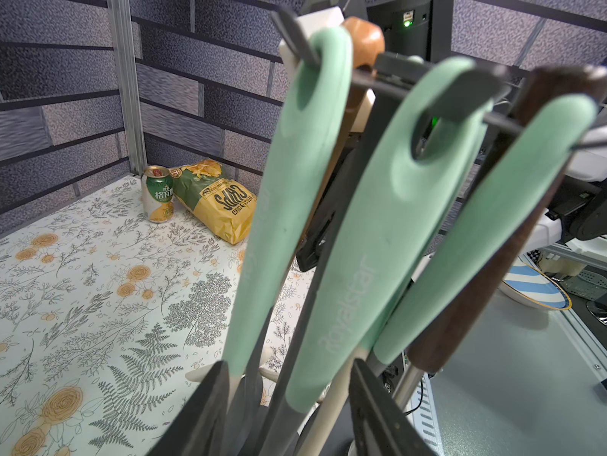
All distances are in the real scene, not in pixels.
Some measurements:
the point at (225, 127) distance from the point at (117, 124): 0.313 m
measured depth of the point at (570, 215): 0.355 m
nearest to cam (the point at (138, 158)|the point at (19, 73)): The point at (19, 73)
